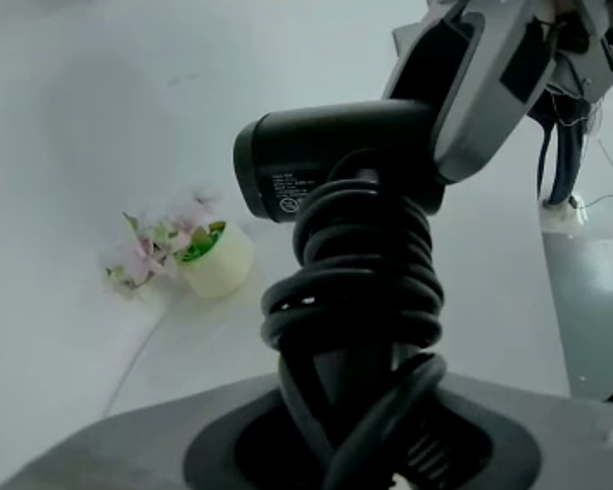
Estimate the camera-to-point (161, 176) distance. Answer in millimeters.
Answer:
Around 421 millimetres
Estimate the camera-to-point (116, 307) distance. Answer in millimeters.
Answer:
Around 394 millimetres
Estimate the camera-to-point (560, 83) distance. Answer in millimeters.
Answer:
Around 85 millimetres
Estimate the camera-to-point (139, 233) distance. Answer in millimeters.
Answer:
Around 326 millimetres
